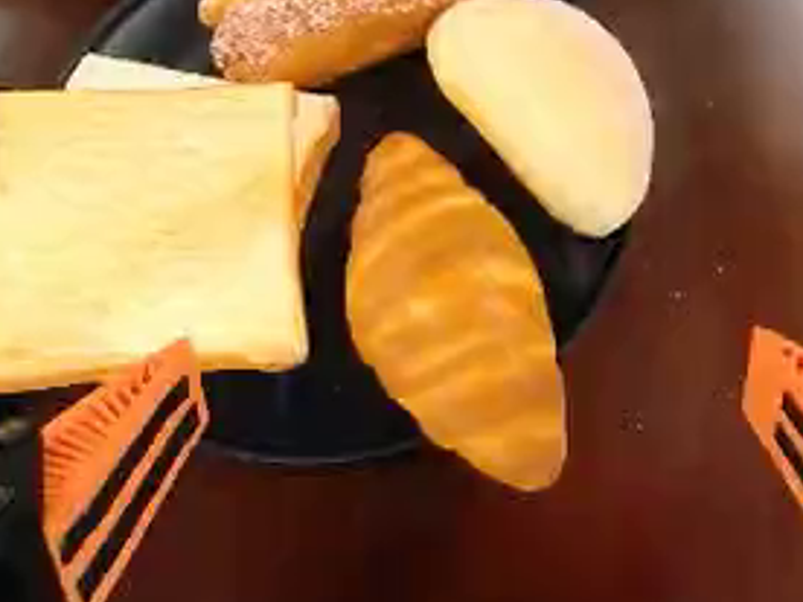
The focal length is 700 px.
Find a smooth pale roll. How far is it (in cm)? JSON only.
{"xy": [545, 82], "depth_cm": 25.8}
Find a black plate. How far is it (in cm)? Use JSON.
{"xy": [324, 411], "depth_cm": 25.7}
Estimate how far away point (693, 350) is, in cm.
27.1
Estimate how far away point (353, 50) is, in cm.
30.1
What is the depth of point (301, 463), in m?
0.24
